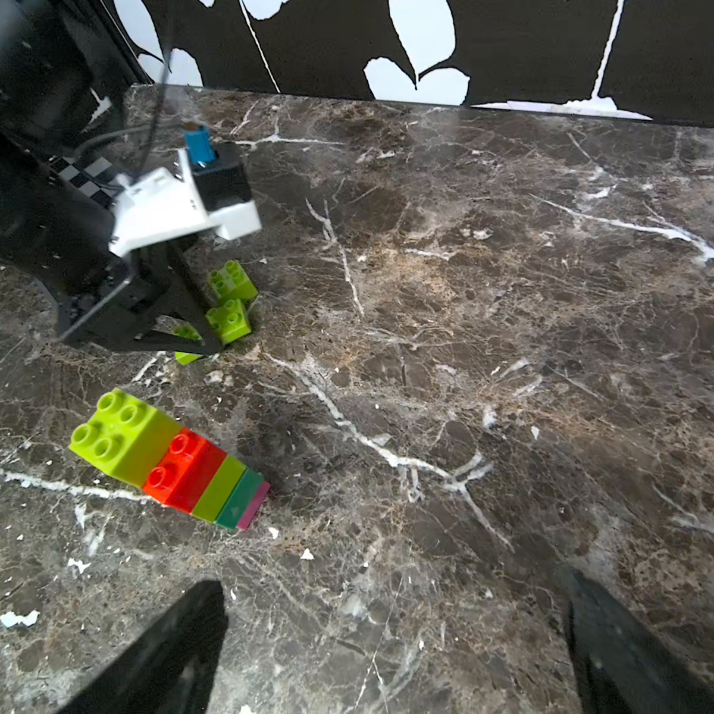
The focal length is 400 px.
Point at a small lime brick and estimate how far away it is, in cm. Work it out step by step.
Location: (124, 437)
Opposite edges: (94, 415), (159, 460)
Span in pixels = sqrt((159 - 94)^2 + (460 - 415)^2) = 79 px
Physical span ≈ 3.5 cm
Depth = focal length * physical span / span in pixels = 400 * 3.5 / 79 = 17.7 cm
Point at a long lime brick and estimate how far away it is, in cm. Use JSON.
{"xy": [231, 469], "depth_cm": 21.9}
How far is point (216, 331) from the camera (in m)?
0.333
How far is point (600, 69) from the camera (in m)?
0.403
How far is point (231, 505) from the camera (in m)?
0.226
